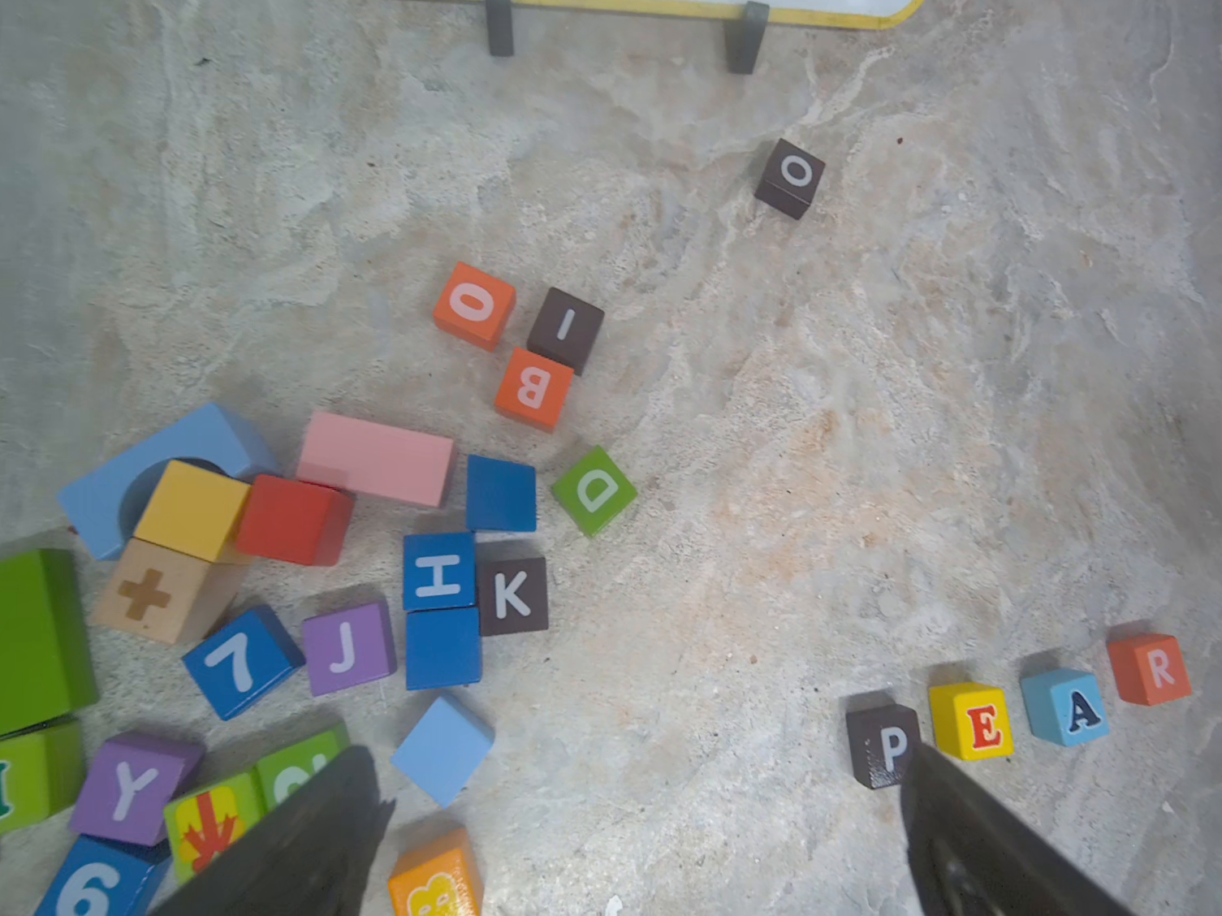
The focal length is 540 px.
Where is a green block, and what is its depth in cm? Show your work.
Position in the image: (19, 606)
Edges: (7, 557), (39, 723)
Size in pixels = √((39 - 7)² + (723 - 557)²) = 169 px
True size ≈ 5.8 cm
Distance from the camera = focal length × true size / size in pixels = 540 × 5.8 / 169 = 18.5 cm
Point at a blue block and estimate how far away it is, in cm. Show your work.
Position in the image: (446, 745)
Edges: (415, 726), (472, 773)
Size in pixels = √((472 - 415)² + (773 - 726)²) = 74 px
True size ≈ 2.9 cm
Distance from the camera = focal length × true size / size in pixels = 540 × 2.9 / 74 = 21.2 cm
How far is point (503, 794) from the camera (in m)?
0.23
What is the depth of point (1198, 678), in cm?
31.1
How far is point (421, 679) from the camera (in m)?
0.22
